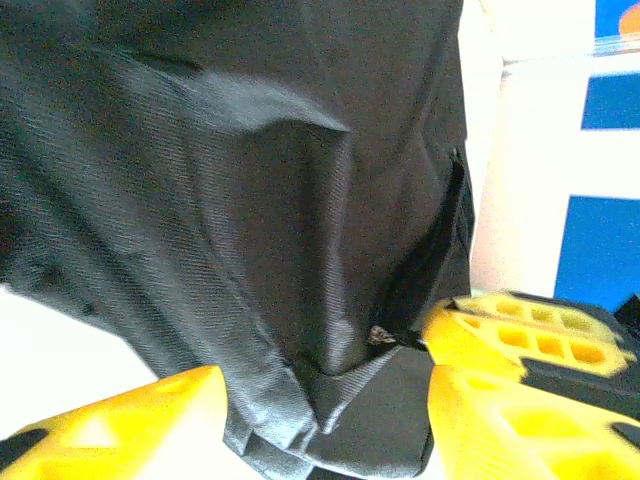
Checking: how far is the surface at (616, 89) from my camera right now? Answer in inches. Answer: The surface at (616, 89) has a depth from the camera of 25.7 in.
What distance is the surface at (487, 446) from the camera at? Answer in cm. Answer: The range from the camera to the surface at (487, 446) is 6.1 cm.
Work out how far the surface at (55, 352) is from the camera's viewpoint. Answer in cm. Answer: The depth of the surface at (55, 352) is 15.8 cm.
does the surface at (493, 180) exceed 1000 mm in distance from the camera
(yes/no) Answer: No.
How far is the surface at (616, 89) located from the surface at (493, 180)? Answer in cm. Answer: The distance from the surface at (616, 89) to the surface at (493, 180) is 23.7 cm.
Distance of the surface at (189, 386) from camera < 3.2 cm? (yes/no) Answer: No.
